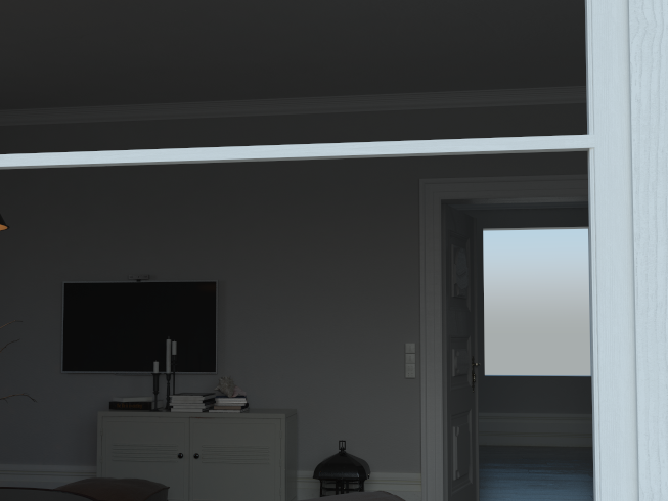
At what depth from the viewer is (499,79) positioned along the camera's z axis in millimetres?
5471

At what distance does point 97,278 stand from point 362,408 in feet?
6.43

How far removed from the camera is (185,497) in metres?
5.27

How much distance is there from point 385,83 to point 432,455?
90.7 inches

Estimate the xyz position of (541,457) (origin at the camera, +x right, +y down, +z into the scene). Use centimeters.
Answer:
(207, 207, 903)

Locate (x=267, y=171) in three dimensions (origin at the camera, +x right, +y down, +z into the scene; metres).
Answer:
(-0.43, -0.52, 5.93)

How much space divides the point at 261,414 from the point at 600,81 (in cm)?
429

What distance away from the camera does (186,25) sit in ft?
14.8

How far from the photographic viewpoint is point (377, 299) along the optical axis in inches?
226

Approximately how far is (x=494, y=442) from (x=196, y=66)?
6.36 metres

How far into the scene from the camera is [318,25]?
4.51 m

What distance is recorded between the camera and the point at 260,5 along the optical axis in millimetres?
4248

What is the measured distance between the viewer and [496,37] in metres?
4.71

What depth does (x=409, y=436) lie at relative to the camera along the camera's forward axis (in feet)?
18.5

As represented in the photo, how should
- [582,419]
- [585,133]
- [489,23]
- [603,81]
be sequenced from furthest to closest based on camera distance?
[582,419] > [585,133] > [489,23] > [603,81]

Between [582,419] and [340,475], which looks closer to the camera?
[340,475]

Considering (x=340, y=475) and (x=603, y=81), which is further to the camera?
(x=340, y=475)

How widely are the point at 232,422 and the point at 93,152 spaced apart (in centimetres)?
416

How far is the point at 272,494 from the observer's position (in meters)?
5.21

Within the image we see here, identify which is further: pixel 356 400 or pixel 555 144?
pixel 356 400

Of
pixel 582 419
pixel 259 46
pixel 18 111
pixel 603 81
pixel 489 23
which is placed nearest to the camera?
pixel 603 81

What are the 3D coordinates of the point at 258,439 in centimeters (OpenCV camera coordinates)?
(-44, 110, 525)

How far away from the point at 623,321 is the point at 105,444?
15.3 feet
